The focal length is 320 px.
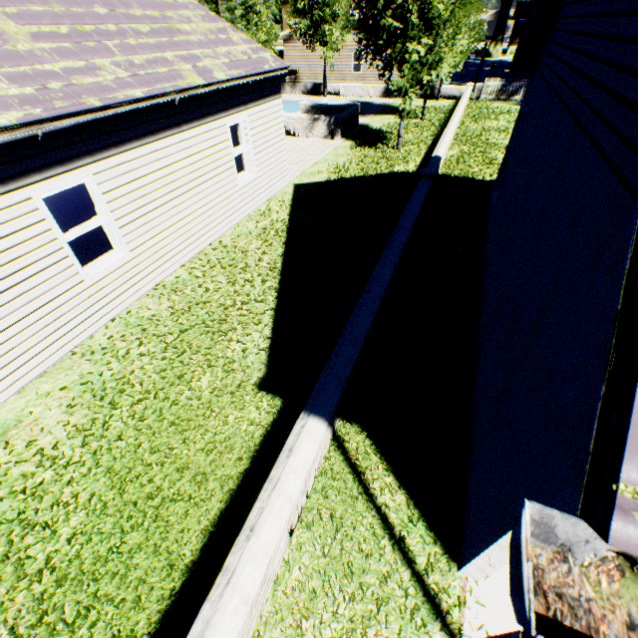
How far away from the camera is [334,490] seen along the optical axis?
3.96 m

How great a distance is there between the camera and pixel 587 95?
10.4 ft

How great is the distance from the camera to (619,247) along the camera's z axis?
6.19 feet

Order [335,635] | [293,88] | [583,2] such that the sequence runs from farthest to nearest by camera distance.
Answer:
[293,88] > [583,2] > [335,635]

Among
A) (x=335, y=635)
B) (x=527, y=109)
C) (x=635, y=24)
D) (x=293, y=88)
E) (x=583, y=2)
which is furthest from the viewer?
(x=293, y=88)

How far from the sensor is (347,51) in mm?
29609

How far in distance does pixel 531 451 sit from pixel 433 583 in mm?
2062

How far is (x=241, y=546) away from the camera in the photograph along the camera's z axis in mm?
2910

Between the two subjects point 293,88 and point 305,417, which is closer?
point 305,417

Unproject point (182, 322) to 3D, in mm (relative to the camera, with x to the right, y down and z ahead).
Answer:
(-2731, 70, 6402)

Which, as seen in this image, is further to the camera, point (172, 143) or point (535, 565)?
point (172, 143)

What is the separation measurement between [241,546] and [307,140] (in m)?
17.8

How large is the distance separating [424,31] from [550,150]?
464 inches

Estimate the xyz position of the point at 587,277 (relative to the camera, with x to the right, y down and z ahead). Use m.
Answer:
(1.84, -0.28, 2.18)

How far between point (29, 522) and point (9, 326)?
9.47 ft

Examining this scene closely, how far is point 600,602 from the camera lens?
2.51 ft

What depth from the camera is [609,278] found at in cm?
191

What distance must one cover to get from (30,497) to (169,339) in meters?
2.88

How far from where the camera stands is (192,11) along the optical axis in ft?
25.8

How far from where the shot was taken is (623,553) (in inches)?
30.6

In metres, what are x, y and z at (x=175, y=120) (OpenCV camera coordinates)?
(-3.03, -4.21, 6.75)

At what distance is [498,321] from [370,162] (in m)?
11.3

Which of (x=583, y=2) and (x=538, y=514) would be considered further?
(x=583, y=2)
